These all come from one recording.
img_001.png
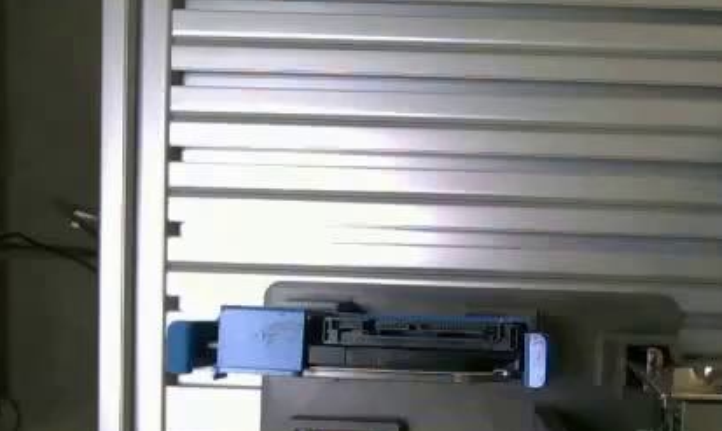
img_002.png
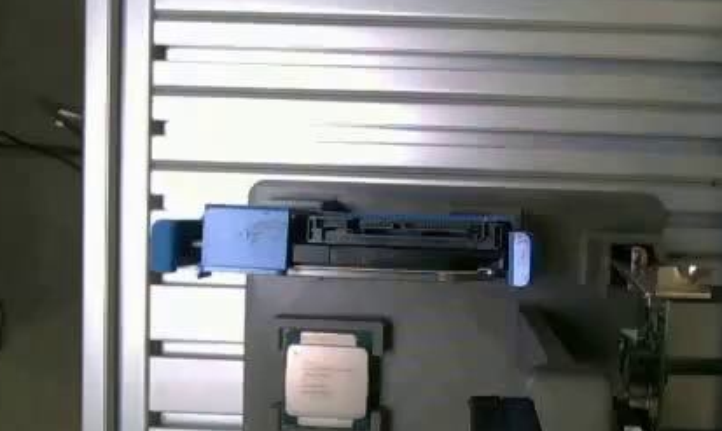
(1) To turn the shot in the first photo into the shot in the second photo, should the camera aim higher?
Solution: no
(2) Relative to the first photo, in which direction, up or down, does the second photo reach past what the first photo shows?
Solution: down
